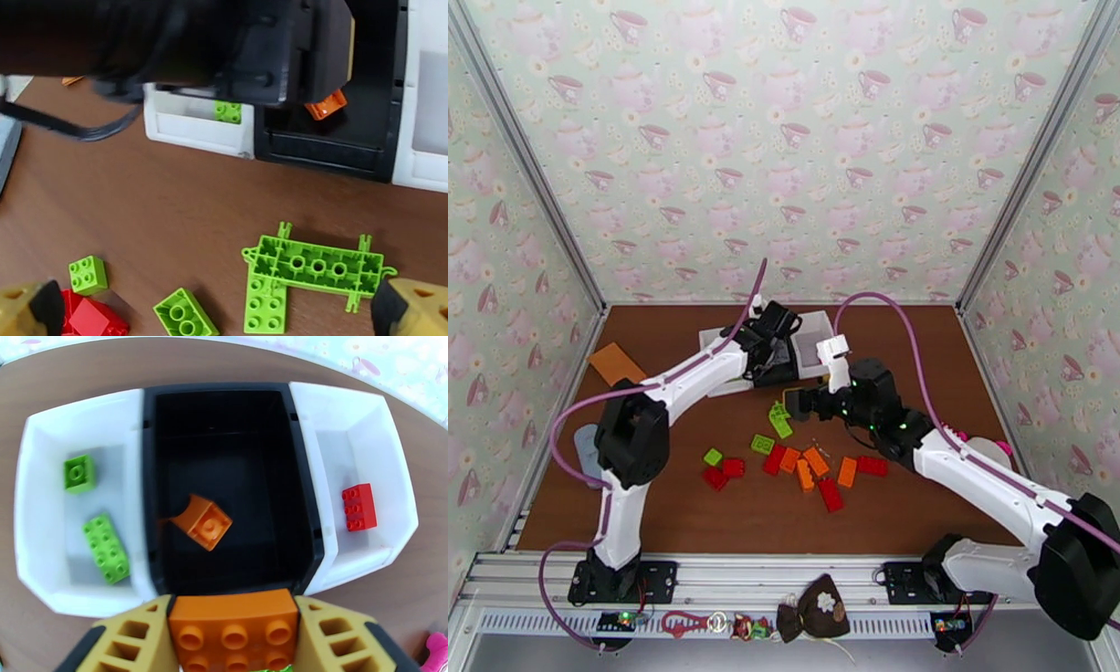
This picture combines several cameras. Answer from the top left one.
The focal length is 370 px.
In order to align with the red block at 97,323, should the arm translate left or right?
left
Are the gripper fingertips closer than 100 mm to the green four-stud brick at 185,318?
no
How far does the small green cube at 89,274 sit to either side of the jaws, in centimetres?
left by 13.2 cm
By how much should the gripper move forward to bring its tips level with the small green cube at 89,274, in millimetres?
151 mm
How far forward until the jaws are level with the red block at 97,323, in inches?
4.0 in
